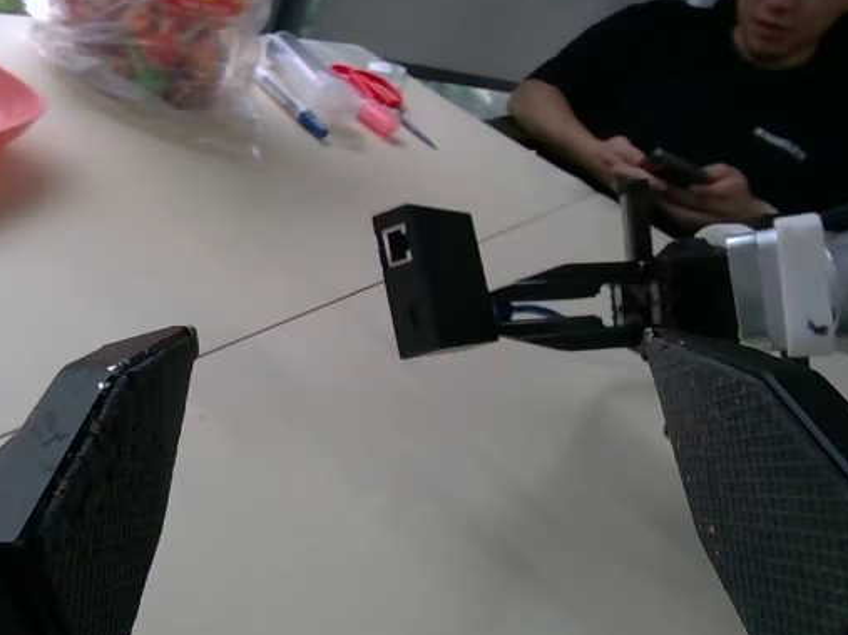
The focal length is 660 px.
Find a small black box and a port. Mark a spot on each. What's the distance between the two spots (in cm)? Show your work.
Small black box: pixel (429, 246), depth ≈ 23.2 cm
Port: pixel (395, 238), depth ≈ 23.6 cm
Difference in the image plane ≈ 1.2 cm
Depth difference = 23.6 - 23.2 = 0.4 cm
Straight-line distance = √(difference in the image plane² + depth difference²) = √(1.2² + 0.4²) = 1.3 cm
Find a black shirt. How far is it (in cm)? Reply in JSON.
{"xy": [658, 76], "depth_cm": 95.4}
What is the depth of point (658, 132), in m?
0.953
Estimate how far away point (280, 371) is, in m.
0.313
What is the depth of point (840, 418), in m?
0.068
